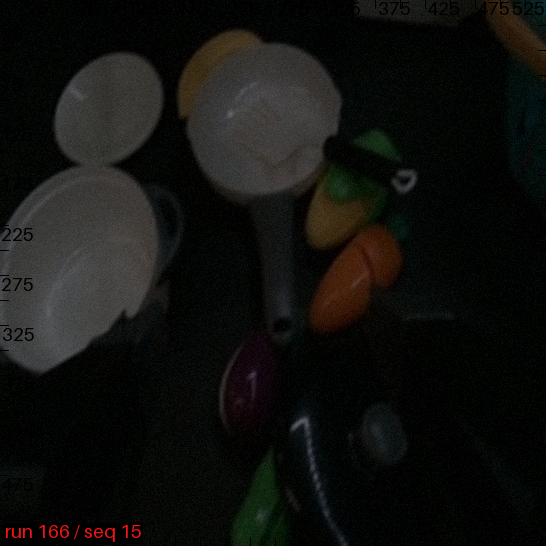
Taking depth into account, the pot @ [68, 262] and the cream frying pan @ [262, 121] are 0.176 metres apart.
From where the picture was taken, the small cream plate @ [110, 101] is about 0.422 metres away.
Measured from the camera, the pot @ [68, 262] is 0.346 metres away.
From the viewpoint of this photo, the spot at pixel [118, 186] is 0.324 metres away.
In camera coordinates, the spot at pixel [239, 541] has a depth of 0.255 metres.
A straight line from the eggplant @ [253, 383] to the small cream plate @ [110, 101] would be 0.261 metres long.
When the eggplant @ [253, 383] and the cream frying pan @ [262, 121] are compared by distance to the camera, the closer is the eggplant.
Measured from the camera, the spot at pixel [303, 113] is 0.382 metres away.
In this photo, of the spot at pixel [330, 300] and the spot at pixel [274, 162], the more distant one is the spot at pixel [274, 162].
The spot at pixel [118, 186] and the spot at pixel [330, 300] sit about 0.161 metres from each other.
